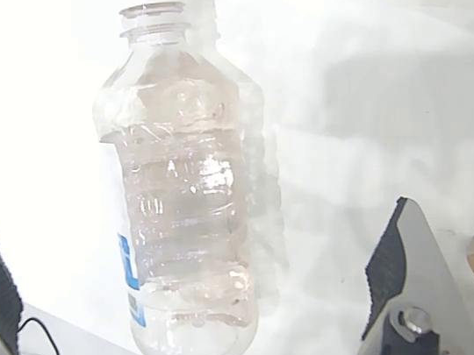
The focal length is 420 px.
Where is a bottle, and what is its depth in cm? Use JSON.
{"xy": [168, 111], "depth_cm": 17.0}
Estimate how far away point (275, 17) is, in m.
0.196
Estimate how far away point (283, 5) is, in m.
0.193
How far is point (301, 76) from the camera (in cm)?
20.1
